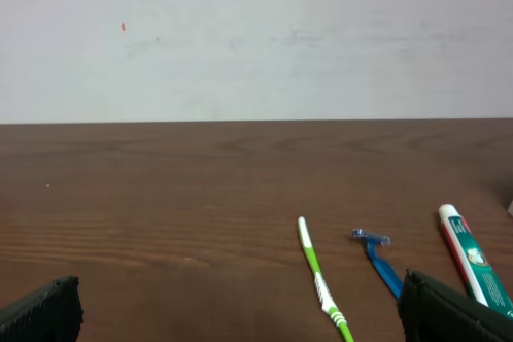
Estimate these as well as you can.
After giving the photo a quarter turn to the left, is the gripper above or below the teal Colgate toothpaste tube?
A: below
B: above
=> A
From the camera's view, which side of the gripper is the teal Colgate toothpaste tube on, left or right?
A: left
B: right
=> B
